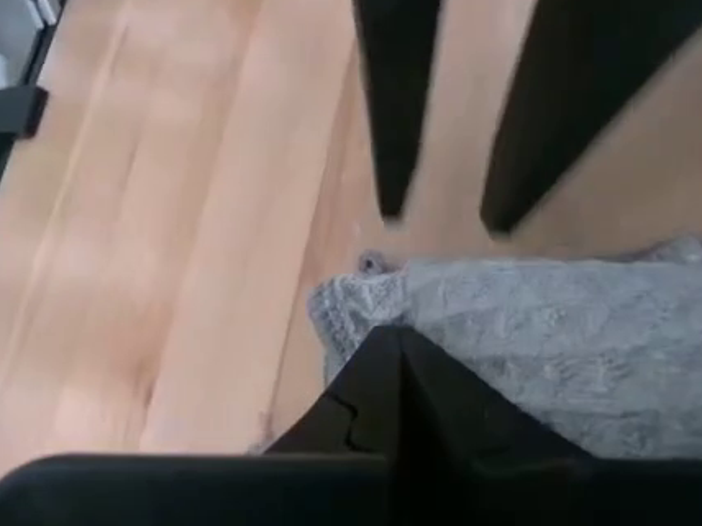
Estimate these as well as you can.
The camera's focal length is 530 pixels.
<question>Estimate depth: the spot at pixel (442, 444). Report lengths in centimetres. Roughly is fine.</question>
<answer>7 cm</answer>
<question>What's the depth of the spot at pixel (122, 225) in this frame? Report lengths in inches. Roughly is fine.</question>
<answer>6 in</answer>
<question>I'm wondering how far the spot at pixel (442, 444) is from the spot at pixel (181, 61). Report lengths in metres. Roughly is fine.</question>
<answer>0.14 m</answer>
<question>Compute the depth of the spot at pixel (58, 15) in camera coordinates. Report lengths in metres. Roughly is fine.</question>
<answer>0.21 m</answer>
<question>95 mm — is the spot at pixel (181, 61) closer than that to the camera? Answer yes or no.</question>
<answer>no</answer>
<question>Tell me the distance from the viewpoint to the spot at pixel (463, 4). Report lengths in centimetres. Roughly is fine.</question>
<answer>12 cm</answer>
